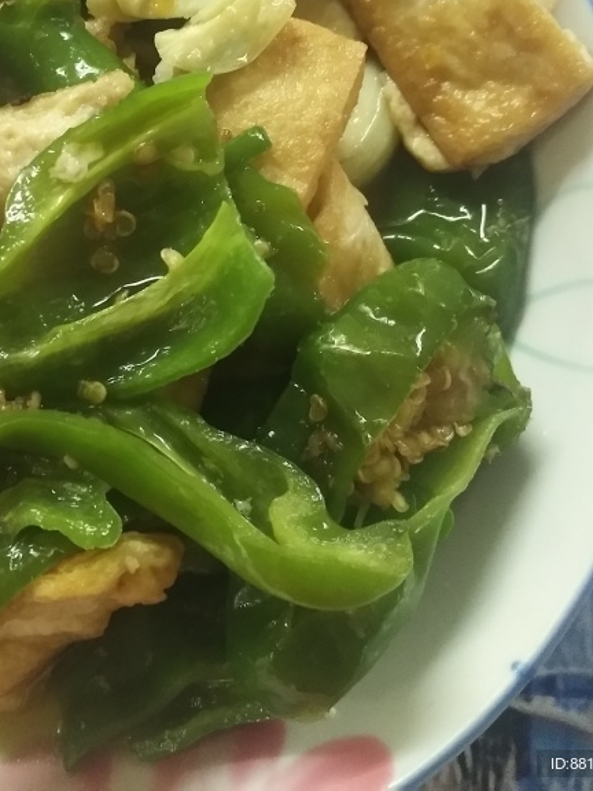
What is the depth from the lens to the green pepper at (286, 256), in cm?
23.0
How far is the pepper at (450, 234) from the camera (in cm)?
23.6
